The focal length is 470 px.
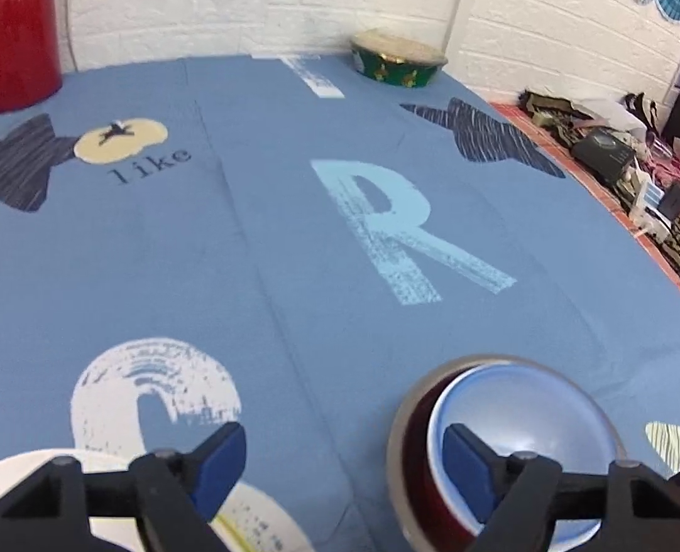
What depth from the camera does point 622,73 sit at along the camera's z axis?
39.02 inches

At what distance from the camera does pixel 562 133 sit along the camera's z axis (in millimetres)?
888

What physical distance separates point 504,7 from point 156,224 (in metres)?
0.805

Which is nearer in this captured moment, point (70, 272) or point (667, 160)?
point (70, 272)

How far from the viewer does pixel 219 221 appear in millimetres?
373

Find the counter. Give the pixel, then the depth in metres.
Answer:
(274,253), 0.354 metres

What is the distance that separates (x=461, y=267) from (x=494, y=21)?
689 mm

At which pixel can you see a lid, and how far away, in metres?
(397, 58), 0.646 metres

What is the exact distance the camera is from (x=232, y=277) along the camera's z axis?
0.330 m

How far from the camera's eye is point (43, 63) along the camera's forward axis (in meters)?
0.498

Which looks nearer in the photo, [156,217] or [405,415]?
[405,415]

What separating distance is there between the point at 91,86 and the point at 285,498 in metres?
0.608

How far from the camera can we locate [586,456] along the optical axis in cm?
20.5

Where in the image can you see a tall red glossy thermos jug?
(10, 8)

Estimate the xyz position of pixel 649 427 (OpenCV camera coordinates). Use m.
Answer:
(0.237, 0.111, 0.288)

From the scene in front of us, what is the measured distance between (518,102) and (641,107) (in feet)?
1.410

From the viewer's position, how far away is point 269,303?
0.317 metres

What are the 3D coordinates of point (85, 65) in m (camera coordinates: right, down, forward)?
(-0.399, -0.340, 0.608)

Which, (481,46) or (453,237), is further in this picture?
(481,46)

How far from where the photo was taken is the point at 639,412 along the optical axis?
0.297 metres
